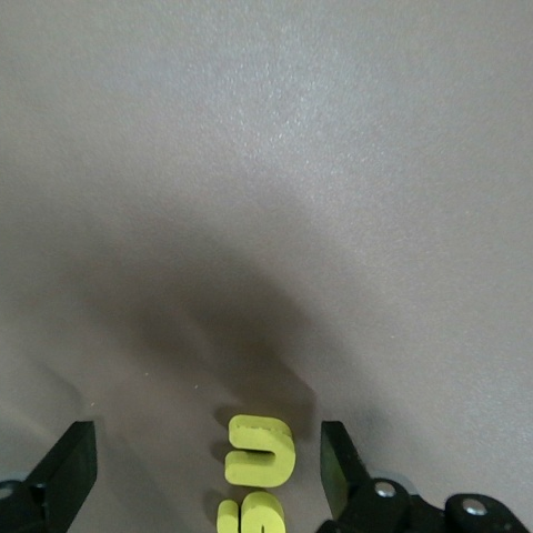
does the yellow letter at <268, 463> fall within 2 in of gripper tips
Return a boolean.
true
